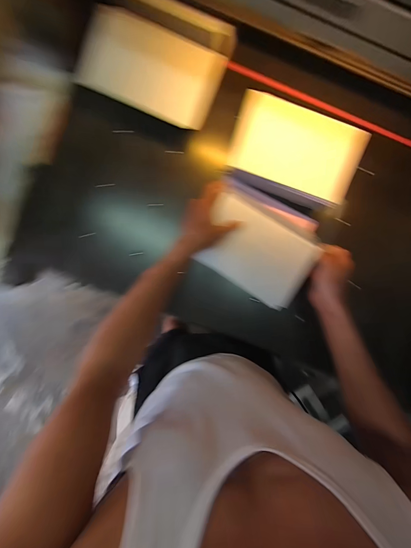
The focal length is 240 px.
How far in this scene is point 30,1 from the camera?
0.413 m

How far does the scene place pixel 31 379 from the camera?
1489 millimetres

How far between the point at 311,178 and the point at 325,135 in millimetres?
79

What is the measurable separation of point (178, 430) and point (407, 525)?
0.627 ft

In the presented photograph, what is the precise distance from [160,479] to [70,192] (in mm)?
568

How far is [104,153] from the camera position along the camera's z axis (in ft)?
1.857

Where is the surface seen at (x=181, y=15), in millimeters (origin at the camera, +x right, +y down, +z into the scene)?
(-43, -456, 415)

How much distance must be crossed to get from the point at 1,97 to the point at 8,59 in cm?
7.0

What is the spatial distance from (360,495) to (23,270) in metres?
0.678

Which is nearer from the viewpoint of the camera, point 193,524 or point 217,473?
point 193,524

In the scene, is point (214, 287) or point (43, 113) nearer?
point (43, 113)

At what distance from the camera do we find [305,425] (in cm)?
26.0

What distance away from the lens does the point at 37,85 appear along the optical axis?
1.471 feet

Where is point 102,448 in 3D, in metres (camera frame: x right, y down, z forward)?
(-0.110, 0.187, 0.252)

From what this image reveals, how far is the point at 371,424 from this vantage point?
36.8 cm

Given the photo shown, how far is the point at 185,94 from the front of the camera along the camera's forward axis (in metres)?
0.442

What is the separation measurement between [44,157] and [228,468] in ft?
2.000

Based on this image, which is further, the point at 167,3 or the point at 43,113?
the point at 43,113

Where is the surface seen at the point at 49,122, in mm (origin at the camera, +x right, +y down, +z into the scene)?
(-315, -306, 476)

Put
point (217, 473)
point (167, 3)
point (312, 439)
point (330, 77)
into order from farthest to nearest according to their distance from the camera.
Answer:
1. point (330, 77)
2. point (167, 3)
3. point (312, 439)
4. point (217, 473)

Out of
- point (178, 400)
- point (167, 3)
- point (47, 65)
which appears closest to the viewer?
point (178, 400)

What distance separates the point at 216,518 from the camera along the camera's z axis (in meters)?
0.159

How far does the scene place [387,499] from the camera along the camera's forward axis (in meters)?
0.182
